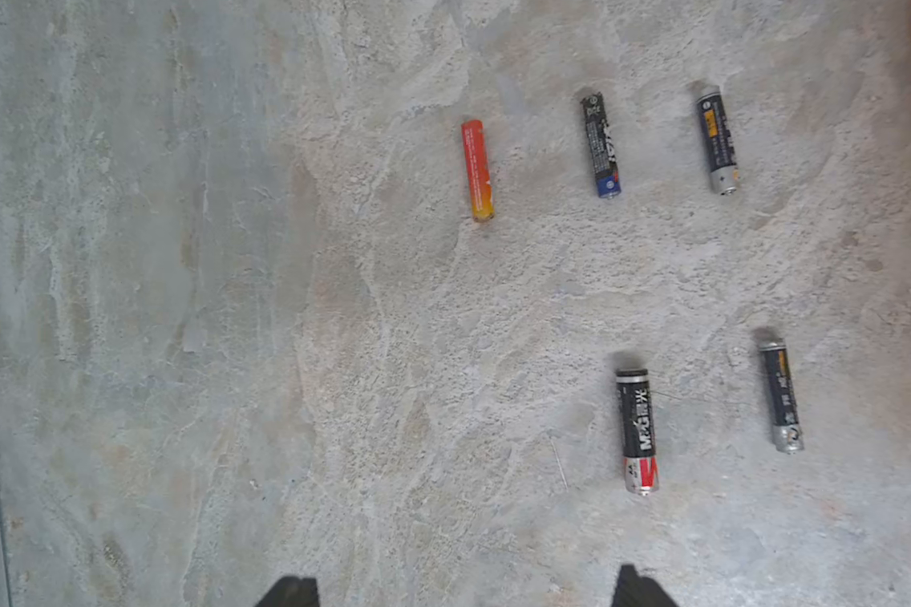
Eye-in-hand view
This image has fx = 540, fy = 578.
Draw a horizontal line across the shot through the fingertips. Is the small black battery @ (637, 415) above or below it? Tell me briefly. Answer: In the shot, the small black battery @ (637, 415) is above the fingertips.
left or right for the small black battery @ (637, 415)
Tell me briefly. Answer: The answer is right.
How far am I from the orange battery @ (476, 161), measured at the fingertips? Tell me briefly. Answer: Estimated at 181 mm.
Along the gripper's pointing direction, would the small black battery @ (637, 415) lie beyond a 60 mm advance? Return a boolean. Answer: True
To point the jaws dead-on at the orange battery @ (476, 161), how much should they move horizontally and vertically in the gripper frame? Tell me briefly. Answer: You'd move 2 mm right and 25 mm up.
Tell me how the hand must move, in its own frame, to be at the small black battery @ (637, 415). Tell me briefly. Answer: It's 68 mm right, 57 mm down and 112 mm forward.
